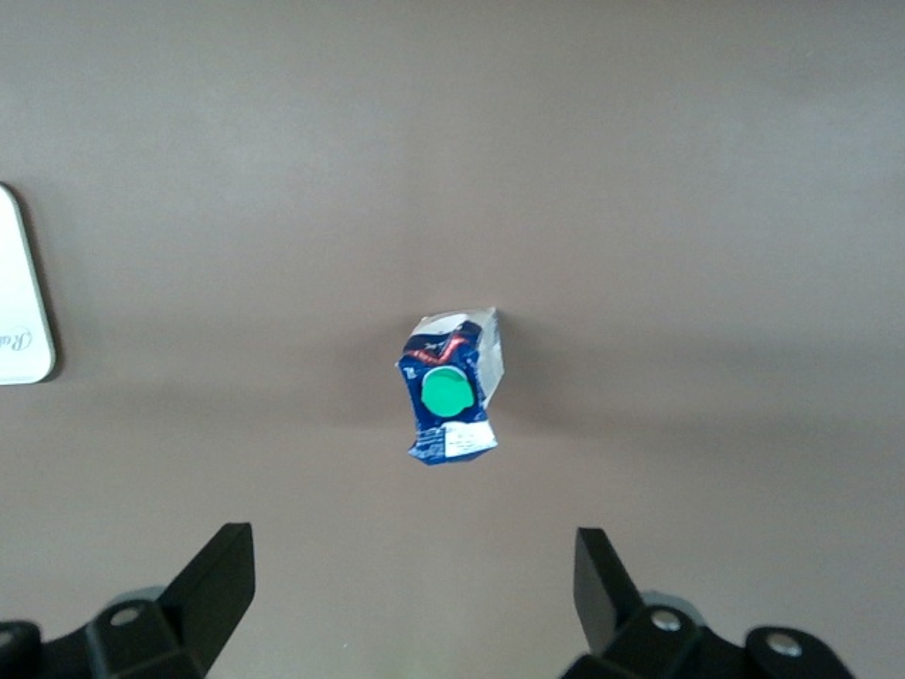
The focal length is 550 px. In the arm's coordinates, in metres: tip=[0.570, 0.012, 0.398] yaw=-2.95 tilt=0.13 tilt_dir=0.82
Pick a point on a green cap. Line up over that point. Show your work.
Green cap: at (447, 392)
Spot straight below the gripper: (471, 364)
Error right in the picture ≈ -0.017 m
Error up in the picture ≈ -0.018 m
Picture right, in the arm's axes = (cos(yaw), sin(yaw)) = (cos(-2.95), sin(-2.95)) = (-0.982, -0.190)
Picture up, in the arm's axes = (-sin(yaw), cos(yaw)) = (0.190, -0.982)
Move = error right * picture right + error up * picture up = -0.017 * (-0.982, -0.190) + (-0.018) * (0.190, -0.982) = (0.013, 0.021) m
New position = tip + move = (0.570, 0.012) + (0.013, 0.021) = (0.583, 0.033) m
Length of the move = sqrt(0.013^2 + 0.021^2) = 0.025 m
Lined up before the move (within 0.02 m)? 0.025 >= 0.02, so no
